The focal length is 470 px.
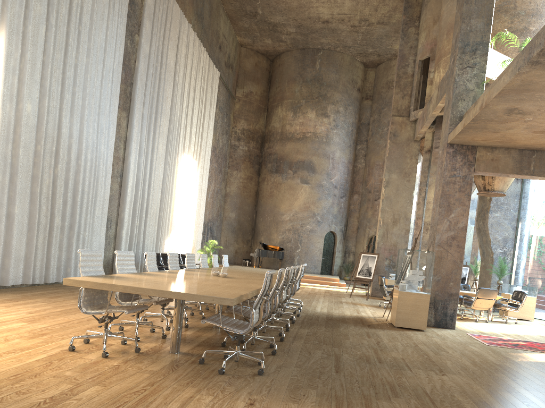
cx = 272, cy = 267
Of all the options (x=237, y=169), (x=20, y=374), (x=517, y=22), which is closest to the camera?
(x=20, y=374)

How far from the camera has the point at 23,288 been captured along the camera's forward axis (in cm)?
891

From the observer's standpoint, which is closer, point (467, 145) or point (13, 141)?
point (13, 141)

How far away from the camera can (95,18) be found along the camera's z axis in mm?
10265

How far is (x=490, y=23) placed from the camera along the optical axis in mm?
9597

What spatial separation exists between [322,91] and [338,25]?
3.26m

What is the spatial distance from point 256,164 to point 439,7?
12.0 meters

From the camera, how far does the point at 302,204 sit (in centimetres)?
2356

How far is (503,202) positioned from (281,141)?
11.8 m

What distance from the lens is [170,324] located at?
675cm

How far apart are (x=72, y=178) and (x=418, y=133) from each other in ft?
36.3

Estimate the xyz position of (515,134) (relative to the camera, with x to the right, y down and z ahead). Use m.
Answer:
(4.48, -2.45, 8.61)

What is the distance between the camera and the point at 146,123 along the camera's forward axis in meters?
13.4

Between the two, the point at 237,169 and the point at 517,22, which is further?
the point at 237,169

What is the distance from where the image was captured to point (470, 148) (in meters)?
9.69

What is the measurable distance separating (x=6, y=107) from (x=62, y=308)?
3.71 m

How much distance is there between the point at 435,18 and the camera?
1572 centimetres

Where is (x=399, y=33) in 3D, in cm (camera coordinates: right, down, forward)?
(567, -1047, 2089)

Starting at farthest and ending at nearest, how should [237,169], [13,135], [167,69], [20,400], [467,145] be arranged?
1. [237,169]
2. [167,69]
3. [467,145]
4. [13,135]
5. [20,400]

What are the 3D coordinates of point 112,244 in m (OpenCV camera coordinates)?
(-4.31, -0.62, 12.60)

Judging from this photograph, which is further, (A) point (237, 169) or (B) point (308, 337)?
(A) point (237, 169)

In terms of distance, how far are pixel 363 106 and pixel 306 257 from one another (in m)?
8.82

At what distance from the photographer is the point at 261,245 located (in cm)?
2464
